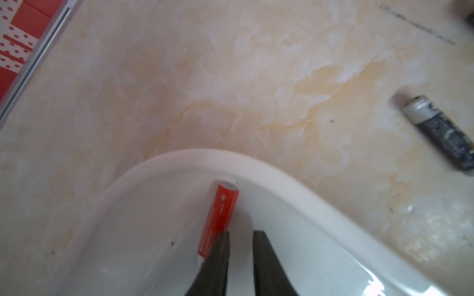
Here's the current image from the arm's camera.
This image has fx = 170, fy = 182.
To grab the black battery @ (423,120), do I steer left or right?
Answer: right
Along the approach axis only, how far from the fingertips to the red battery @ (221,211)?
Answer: 1.6 cm
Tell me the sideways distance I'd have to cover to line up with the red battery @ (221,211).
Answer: left by 1.2 cm
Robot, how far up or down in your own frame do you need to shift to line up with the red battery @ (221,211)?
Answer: up by 0.4 cm
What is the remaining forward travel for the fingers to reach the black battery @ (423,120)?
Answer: 2.2 cm
